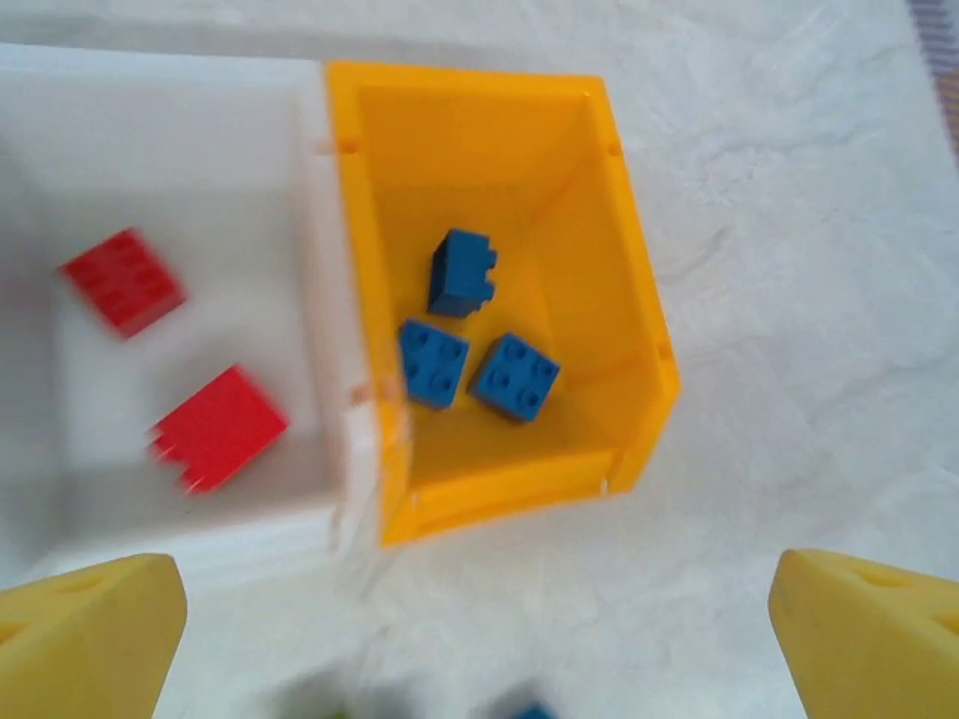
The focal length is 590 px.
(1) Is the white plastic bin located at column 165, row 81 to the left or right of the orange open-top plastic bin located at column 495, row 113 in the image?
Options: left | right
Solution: left
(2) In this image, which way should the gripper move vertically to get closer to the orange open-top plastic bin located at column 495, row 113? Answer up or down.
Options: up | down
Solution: up
